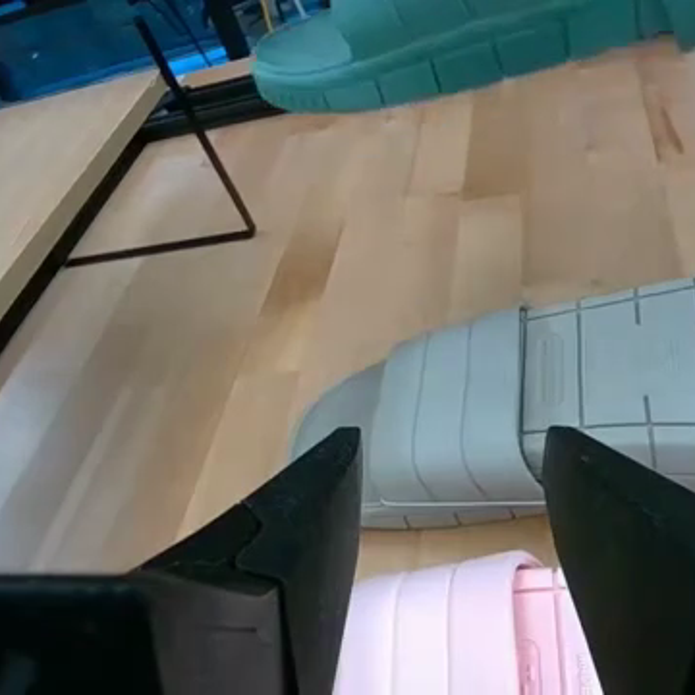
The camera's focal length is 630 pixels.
From the hand's current position, the pink slide at (479, 603) is to the right.
The distance between the lens and the pink slide at (479, 603) is 220 millimetres.
Aligning the fingers with the pink slide at (479, 603), as seen in the wrist camera, takes a vertical move of 102 millimetres down.
